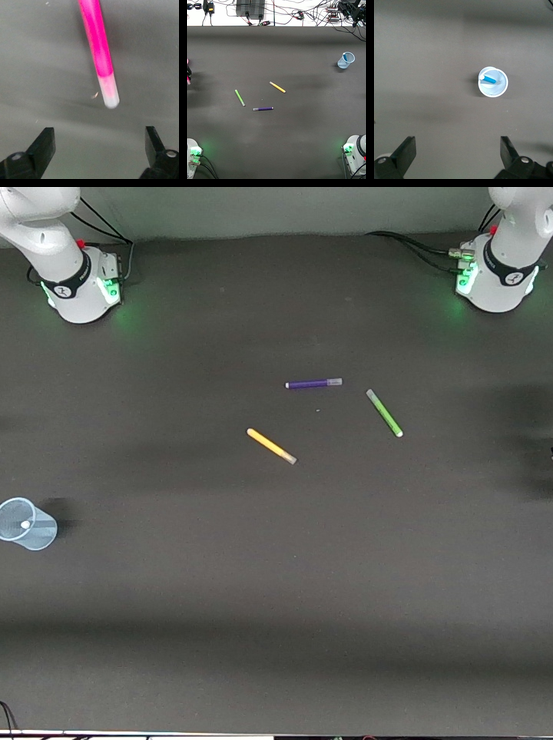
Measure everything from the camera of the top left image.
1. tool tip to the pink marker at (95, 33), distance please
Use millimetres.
It's 93 millimetres.
